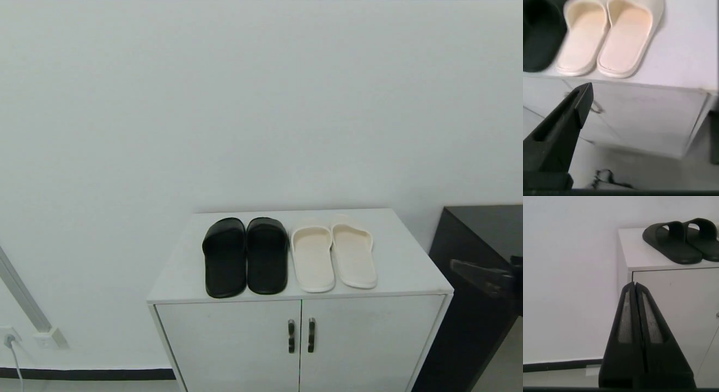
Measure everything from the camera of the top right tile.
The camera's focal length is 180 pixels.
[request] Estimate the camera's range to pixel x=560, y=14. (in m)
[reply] about 0.485 meters
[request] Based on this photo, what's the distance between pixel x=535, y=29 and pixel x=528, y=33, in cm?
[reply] about 2.0 centimeters
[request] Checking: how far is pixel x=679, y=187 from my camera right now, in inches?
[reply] about 34.6 inches
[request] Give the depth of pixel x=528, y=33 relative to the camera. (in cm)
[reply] about 49.2 centimeters
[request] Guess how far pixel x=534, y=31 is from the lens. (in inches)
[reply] about 19.3 inches
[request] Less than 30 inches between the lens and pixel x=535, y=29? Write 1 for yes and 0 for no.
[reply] 1
